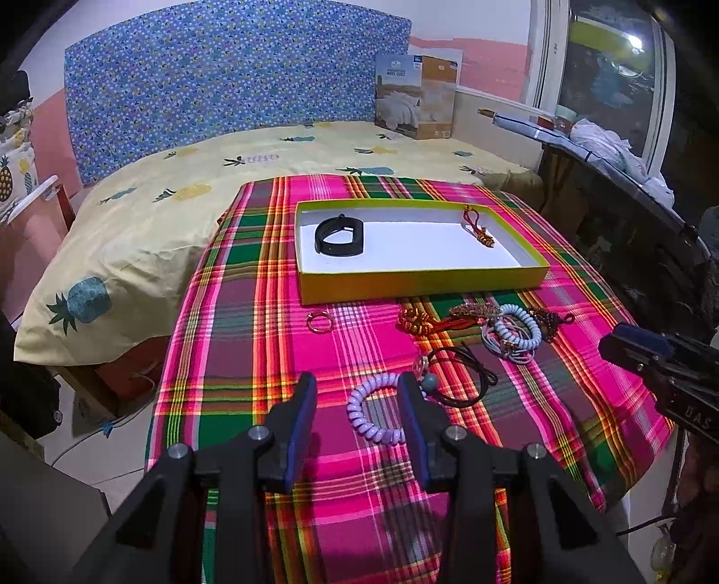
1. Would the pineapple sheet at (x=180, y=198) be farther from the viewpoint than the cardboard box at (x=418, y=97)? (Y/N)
N.
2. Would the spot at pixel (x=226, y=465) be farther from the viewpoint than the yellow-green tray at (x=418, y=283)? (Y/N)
N.
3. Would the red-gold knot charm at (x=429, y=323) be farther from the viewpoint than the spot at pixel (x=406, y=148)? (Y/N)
N.
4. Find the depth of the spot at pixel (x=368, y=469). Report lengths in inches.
5.6 inches.
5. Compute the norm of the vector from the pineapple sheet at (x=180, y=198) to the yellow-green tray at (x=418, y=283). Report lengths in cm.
65.9 centimeters.
